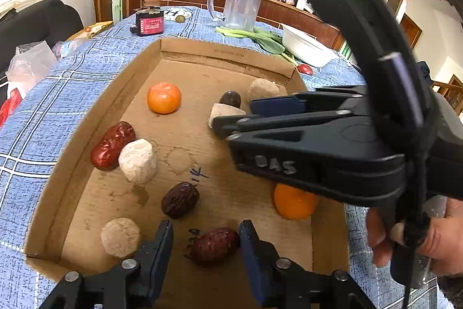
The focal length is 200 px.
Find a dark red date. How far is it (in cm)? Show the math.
Position in the image: (214, 246)
Endpoints: (207, 231), (220, 262)
Span in pixels = sqrt((220 - 207)^2 + (262 - 231)^2) = 34 px
Physical span ≈ 2.1 cm
Distance from the camera = focal length * physical span / span in pixels = 200 * 2.1 / 34 = 12.4 cm
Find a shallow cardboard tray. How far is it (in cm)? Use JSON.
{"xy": [77, 135], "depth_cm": 12.7}
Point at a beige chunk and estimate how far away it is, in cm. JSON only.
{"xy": [224, 110], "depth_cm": 17.0}
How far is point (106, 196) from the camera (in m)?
0.14
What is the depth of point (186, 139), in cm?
17.9
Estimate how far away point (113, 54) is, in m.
0.25
